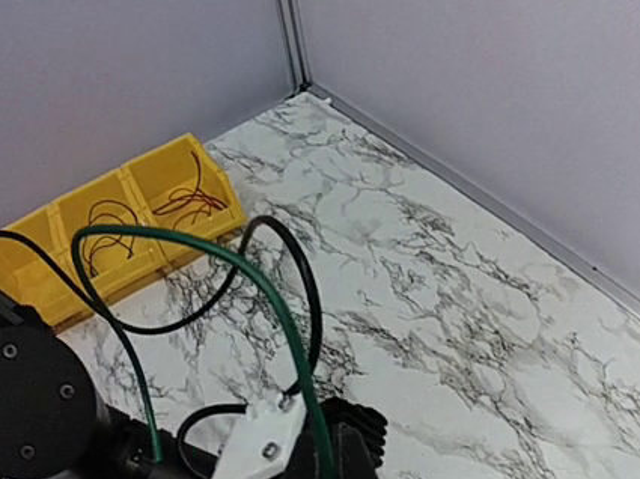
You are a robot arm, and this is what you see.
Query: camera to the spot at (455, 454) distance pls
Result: 18.6 inches
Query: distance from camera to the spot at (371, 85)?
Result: 32.1 inches
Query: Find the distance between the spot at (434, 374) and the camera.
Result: 21.1 inches
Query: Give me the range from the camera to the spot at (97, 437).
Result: 6.9 inches
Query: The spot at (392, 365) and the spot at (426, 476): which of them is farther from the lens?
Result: the spot at (392, 365)
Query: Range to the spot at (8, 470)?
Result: 5.7 inches
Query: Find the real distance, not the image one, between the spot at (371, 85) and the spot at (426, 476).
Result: 23.5 inches
